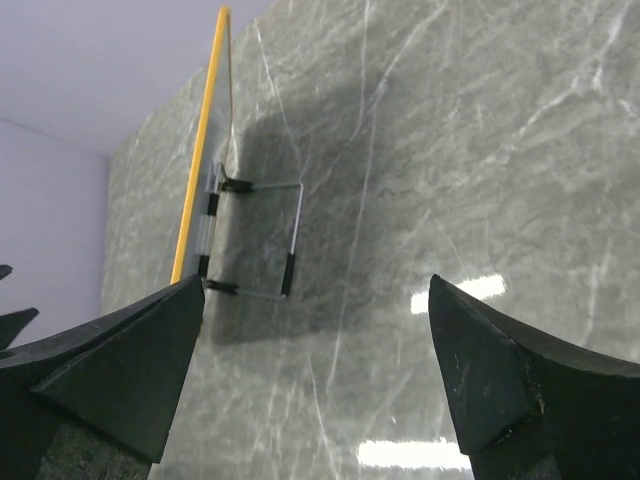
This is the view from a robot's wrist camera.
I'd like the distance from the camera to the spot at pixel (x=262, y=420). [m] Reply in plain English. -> The spot at pixel (x=262, y=420) sits 0.481 m from the camera.
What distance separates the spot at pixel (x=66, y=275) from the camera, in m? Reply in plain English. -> The spot at pixel (x=66, y=275) has a depth from the camera of 0.828 m.
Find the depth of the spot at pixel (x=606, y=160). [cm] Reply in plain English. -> The spot at pixel (x=606, y=160) is at a depth of 30.4 cm.
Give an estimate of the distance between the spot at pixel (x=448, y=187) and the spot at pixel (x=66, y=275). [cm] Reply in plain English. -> A string stretched from the spot at pixel (x=448, y=187) to the spot at pixel (x=66, y=275) would measure 81.8 cm.
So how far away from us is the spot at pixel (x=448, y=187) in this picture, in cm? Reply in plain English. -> The spot at pixel (x=448, y=187) lies at roughly 38.3 cm from the camera.
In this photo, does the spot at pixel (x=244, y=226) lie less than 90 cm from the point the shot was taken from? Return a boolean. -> True
